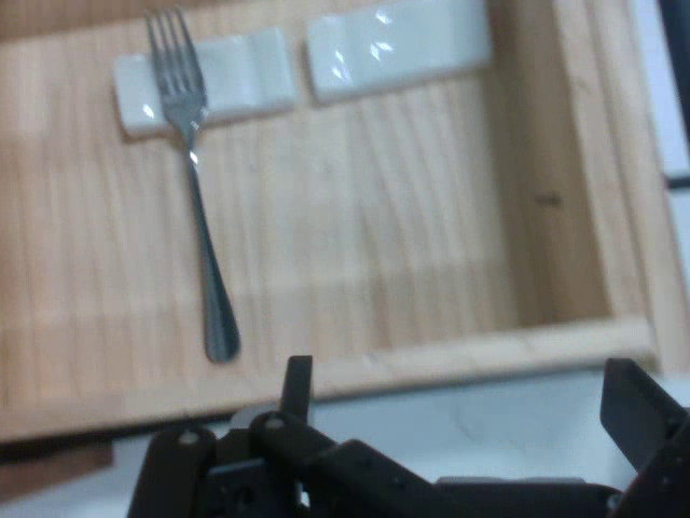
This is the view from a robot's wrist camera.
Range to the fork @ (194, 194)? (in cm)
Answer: 39.9 cm.
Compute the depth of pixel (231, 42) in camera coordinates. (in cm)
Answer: 39.6 cm.
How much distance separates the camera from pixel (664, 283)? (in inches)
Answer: 10.8 in.
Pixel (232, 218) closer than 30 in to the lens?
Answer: Yes.
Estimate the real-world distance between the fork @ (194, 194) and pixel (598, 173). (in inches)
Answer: 9.1 in.
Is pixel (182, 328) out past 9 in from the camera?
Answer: Yes.
